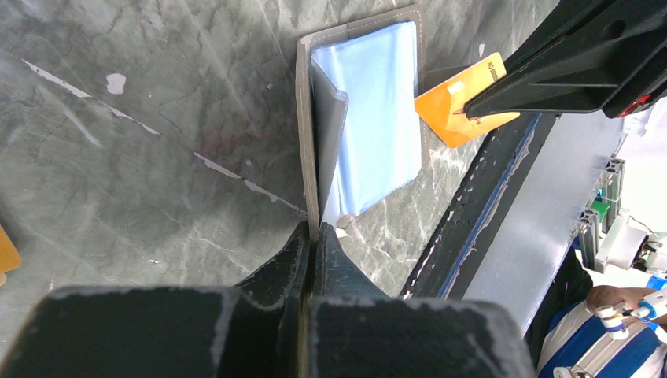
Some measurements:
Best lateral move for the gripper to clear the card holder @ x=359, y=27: left.
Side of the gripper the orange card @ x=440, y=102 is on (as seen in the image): right
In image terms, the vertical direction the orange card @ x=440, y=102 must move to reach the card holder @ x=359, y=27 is up.
